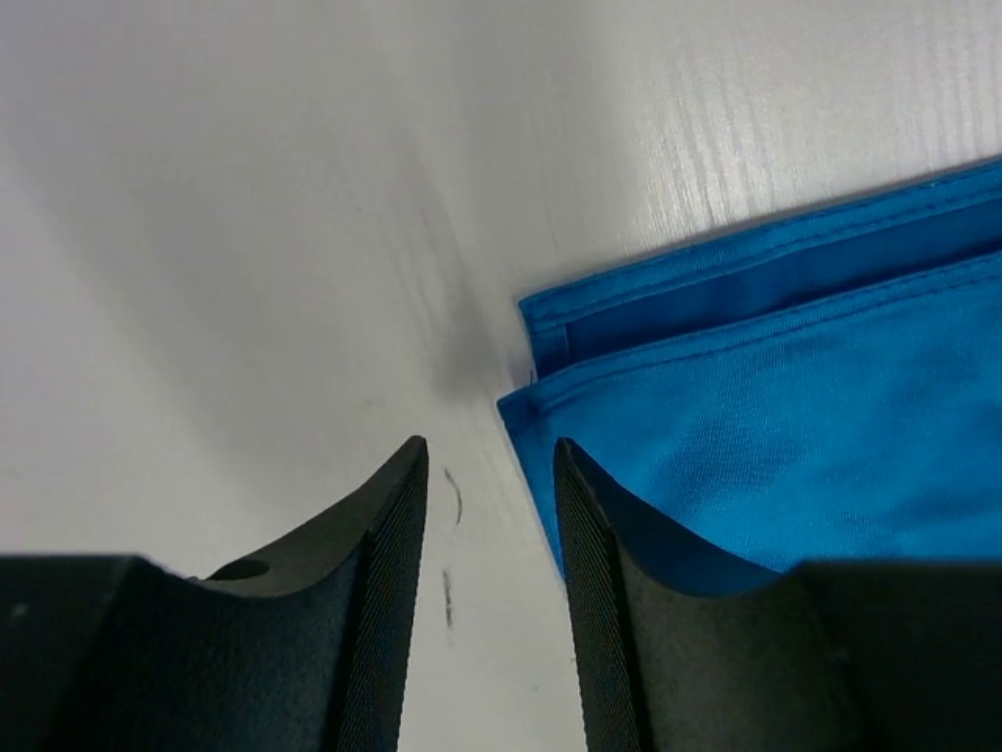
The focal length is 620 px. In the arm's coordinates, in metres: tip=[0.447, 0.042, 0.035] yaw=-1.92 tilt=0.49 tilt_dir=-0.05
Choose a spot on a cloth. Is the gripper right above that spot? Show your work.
Cloth: at (788, 383)
Going straight down, the gripper lands at: (499, 421)
Error right in the image: about 0.072 m
Error up in the image: about 0.017 m
Image right, in the arm's axes = (cos(yaw), sin(yaw)) = (cos(-1.92), sin(-1.92)) = (-0.342, -0.940)
Image up, in the arm's axes = (-sin(yaw), cos(yaw)) = (0.940, -0.342)
Move = error right * image right + error up * image up = 0.072 * (-0.342, -0.940) + 0.017 * (0.940, -0.342) = (-0.009, -0.073) m
Goal = tip + move = (0.447, 0.042) + (-0.009, -0.073) = (0.438, -0.031) m
Distance to move = sqrt((-0.009)^2 + (-0.073)^2) = 0.074 m
Lined up (within 0.02 m)? 0.074 >= 0.02, so no
